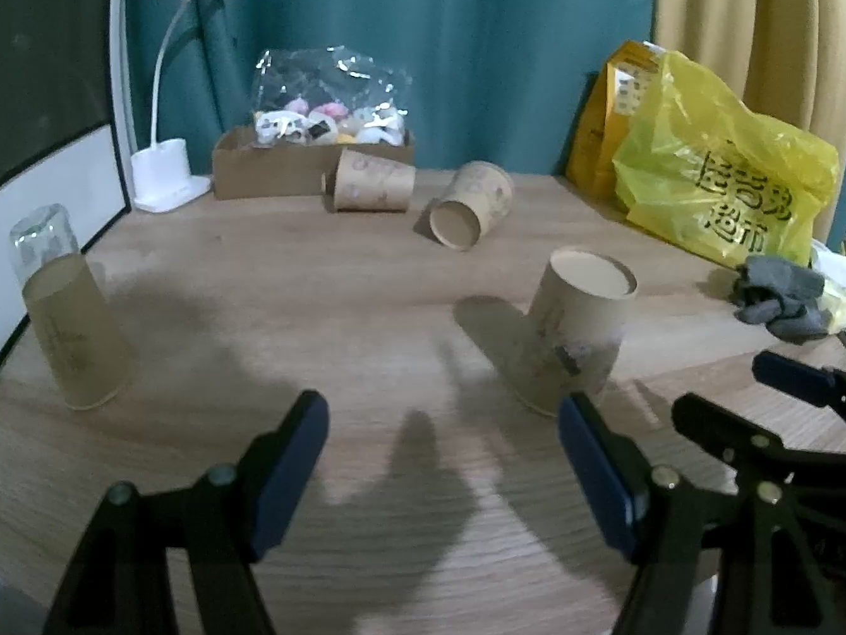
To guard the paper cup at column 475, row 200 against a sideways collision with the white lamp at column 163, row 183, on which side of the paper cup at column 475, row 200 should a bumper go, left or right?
left

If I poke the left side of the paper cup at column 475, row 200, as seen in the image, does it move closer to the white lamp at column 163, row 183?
no

